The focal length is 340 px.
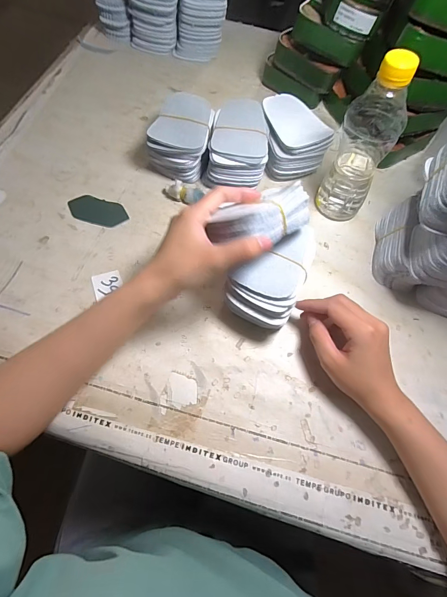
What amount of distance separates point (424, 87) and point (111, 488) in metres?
0.698

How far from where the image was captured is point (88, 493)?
0.516 meters

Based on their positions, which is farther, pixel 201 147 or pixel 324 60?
pixel 324 60

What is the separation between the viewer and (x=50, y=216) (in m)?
0.426

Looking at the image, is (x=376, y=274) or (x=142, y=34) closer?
(x=376, y=274)

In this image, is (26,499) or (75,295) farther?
(26,499)

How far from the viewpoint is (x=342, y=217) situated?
0.456 meters

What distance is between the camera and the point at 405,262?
1.209ft

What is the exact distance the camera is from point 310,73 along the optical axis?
49.9cm

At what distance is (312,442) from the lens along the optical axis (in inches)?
13.34

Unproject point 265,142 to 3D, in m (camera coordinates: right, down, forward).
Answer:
(0.054, -0.200, 0.435)

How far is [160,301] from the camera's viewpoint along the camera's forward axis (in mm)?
296

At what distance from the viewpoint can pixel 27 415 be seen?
0.297 metres

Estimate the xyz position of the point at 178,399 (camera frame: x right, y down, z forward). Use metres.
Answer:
(-0.046, 0.104, 0.349)

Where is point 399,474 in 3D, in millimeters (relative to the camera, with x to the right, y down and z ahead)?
(171, 171, 330)

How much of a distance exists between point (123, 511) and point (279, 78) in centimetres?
68.8

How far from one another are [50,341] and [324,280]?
0.303 metres

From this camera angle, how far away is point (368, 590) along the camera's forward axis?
495 millimetres

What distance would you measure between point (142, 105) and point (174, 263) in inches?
14.13

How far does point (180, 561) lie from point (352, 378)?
0.672 ft

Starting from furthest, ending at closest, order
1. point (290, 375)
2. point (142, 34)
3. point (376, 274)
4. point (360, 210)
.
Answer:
point (142, 34)
point (360, 210)
point (376, 274)
point (290, 375)

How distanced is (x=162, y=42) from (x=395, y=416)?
0.640m

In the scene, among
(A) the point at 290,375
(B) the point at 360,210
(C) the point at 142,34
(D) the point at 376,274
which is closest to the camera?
(A) the point at 290,375
